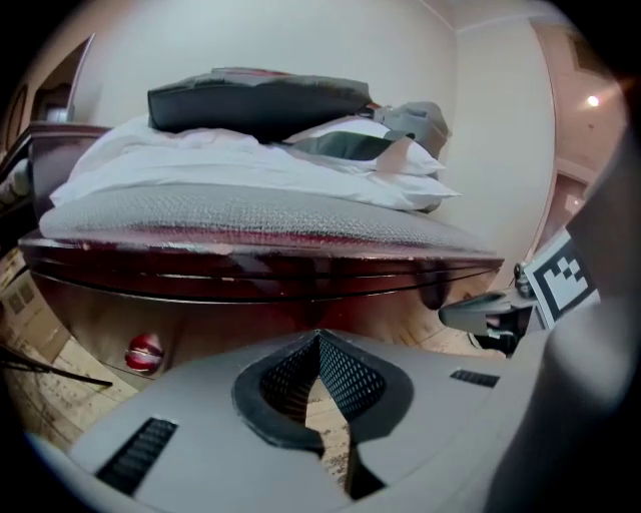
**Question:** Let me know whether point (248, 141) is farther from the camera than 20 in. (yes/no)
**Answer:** No.

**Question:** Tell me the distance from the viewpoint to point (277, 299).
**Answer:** 3.2 in.

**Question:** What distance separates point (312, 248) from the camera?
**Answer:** 3.1 in.

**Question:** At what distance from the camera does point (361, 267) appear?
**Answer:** 3.6 in.

